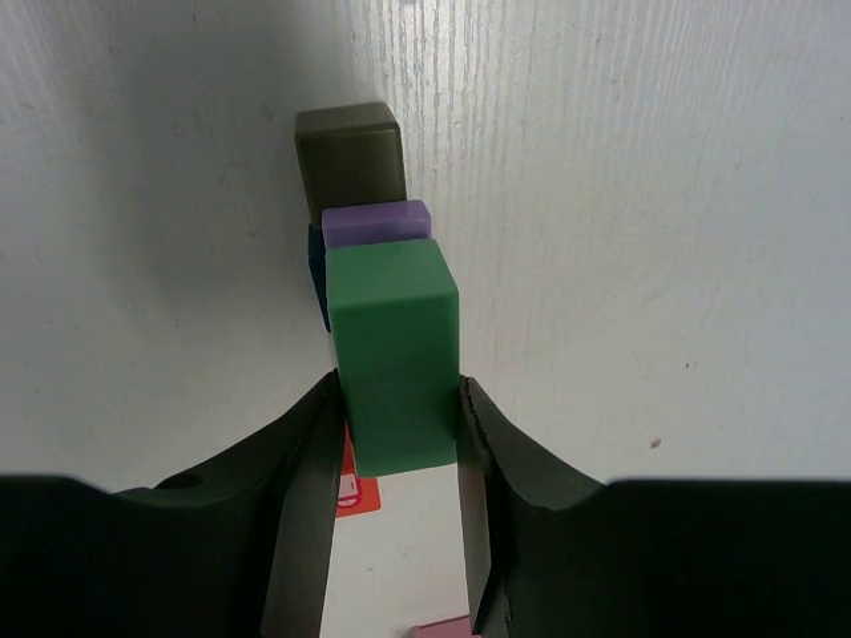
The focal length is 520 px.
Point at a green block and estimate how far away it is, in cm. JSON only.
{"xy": [391, 291], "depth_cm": 12.2}
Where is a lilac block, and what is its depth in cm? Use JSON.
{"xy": [394, 219], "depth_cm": 14.4}
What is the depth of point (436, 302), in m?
0.123
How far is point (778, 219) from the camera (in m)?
0.218
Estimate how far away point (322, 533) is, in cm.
11.2
